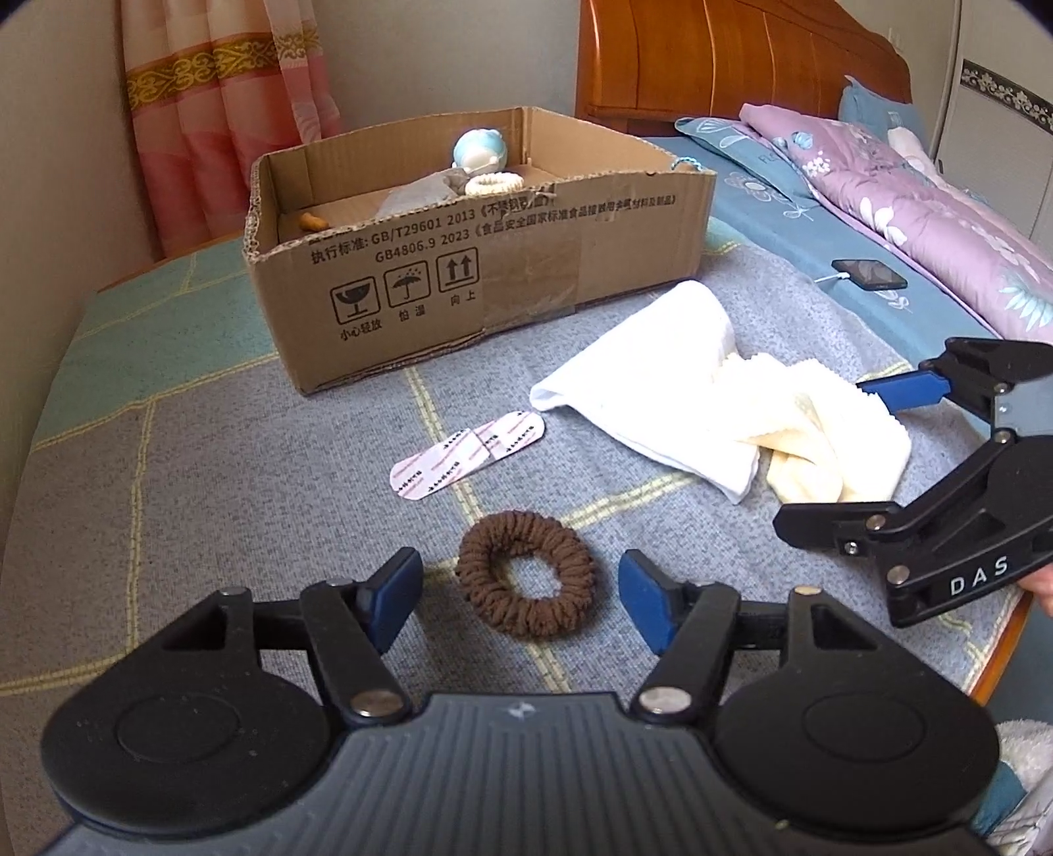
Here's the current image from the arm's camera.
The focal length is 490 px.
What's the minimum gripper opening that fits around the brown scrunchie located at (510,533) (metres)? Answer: 0.044 m or so.
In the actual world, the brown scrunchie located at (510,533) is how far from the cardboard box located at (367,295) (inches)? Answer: My estimate is 4.8 in.
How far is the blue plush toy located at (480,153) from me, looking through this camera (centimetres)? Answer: About 36.0 cm from the camera.
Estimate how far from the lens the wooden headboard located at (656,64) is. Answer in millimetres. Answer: 895 mm.
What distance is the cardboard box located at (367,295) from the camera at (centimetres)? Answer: I'd estimate 20.2 cm.
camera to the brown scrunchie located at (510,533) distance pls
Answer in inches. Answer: That's 6.4 in.
